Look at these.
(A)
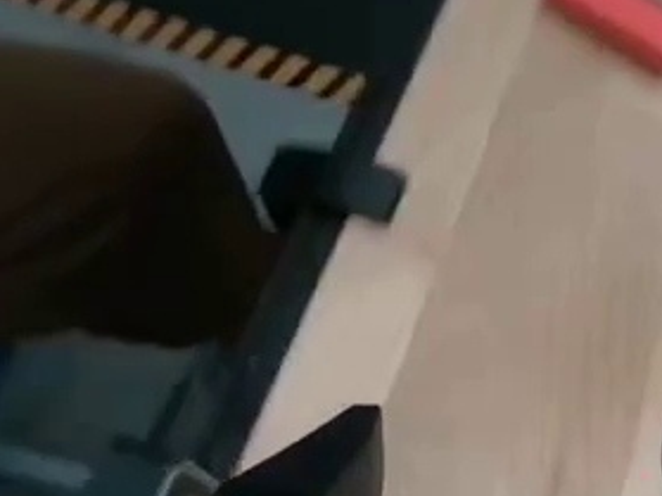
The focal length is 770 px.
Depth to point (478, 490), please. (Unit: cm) 26.9 centimeters
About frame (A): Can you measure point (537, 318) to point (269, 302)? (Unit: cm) 10.9 centimeters
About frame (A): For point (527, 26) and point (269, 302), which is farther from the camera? Point (527, 26)
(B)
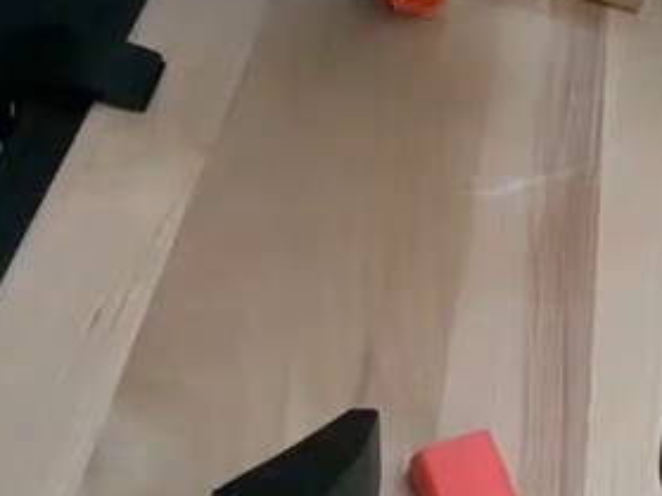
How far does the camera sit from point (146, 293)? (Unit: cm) 24.7 centimeters
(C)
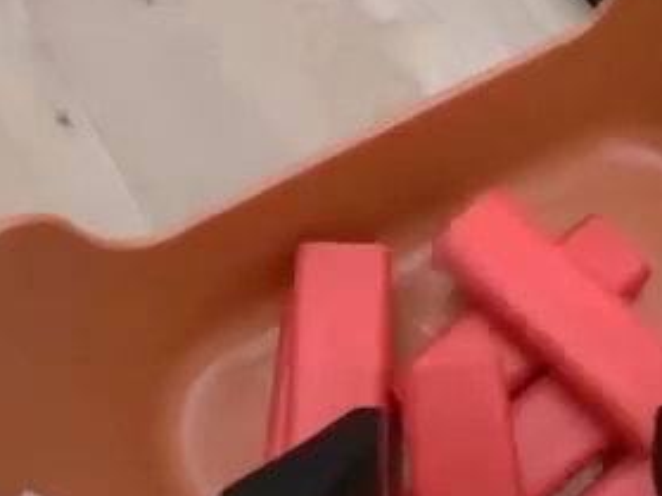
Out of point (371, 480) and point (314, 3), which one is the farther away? Point (314, 3)
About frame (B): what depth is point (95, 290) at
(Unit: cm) 24.7 centimeters
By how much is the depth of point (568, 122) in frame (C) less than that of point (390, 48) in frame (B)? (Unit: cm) 10.4 centimeters
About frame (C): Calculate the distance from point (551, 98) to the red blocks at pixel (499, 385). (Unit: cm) 7.8 centimeters
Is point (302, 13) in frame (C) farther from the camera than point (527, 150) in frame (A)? No
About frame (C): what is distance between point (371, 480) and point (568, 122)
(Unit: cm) 14.8 centimeters
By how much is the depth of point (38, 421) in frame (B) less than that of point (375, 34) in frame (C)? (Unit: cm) 3.9 centimeters
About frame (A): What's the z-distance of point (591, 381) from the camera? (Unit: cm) 28.3 centimeters
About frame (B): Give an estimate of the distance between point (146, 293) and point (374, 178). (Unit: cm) 8.6 centimeters
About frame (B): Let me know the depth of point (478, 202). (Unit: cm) 27.2 centimeters
